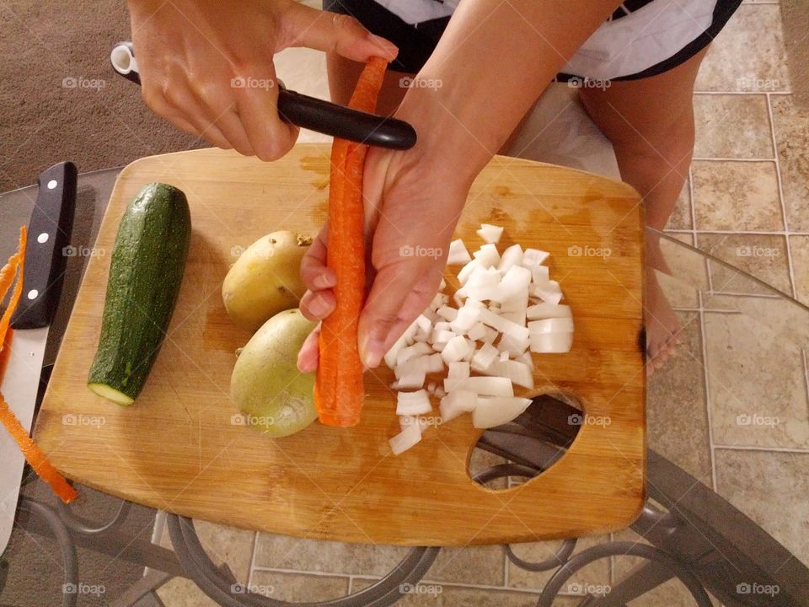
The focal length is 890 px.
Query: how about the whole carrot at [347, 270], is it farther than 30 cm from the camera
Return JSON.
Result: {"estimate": true}
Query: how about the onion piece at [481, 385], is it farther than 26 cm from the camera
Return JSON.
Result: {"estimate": true}
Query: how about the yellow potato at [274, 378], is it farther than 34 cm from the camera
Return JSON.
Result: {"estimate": true}
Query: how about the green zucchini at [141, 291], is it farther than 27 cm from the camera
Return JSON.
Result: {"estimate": true}
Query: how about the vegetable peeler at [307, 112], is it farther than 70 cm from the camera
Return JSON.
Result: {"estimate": false}
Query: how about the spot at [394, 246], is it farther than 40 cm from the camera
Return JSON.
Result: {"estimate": true}
